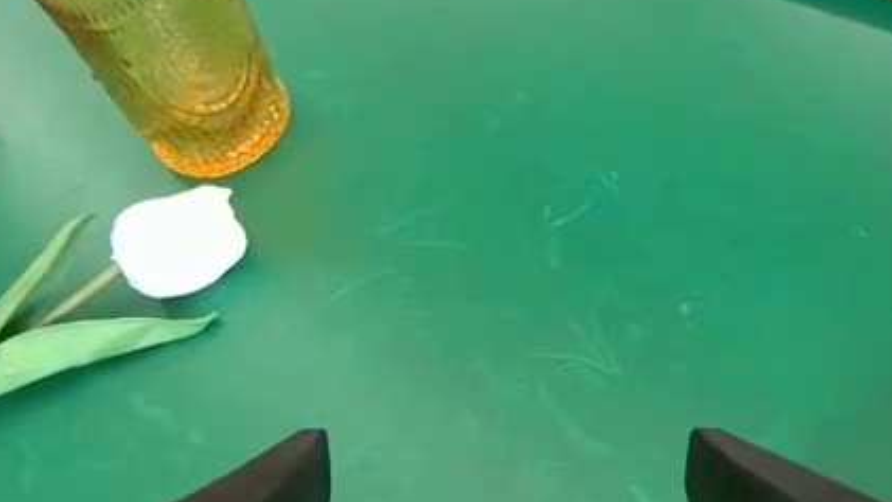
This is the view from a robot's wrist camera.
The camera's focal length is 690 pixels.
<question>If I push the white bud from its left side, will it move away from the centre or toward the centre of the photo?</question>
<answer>toward the centre</answer>
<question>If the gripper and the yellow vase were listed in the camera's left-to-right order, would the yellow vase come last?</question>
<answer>no</answer>
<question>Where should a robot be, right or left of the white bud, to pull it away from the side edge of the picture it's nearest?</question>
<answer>right</answer>
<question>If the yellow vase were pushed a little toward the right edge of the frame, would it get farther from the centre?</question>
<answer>no</answer>
